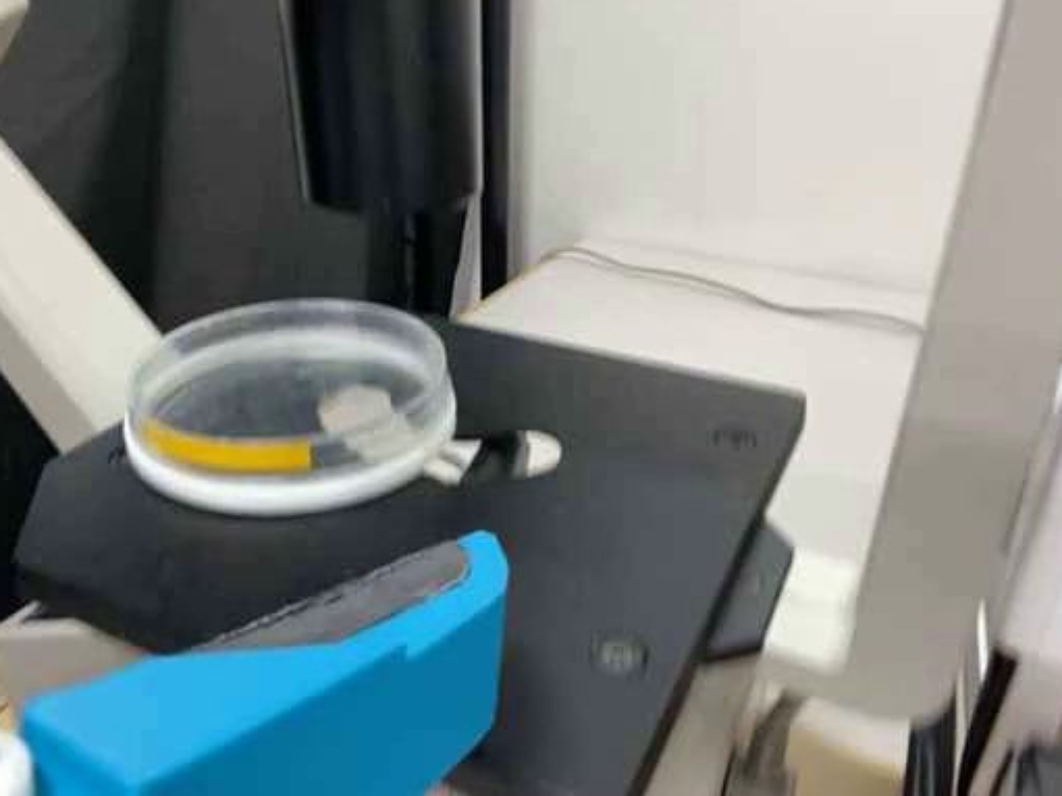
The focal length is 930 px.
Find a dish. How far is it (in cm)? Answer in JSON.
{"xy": [287, 406], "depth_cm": 27.5}
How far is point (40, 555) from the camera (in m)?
0.232
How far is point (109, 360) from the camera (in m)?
0.306
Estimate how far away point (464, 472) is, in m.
0.267
